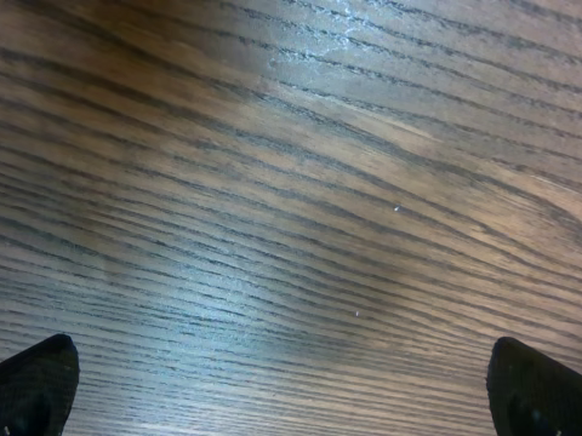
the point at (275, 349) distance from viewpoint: 132 mm
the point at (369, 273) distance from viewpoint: 125 mm
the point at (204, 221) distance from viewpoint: 108 mm
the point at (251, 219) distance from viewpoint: 111 mm
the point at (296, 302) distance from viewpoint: 125 mm
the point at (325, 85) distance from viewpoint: 99 mm
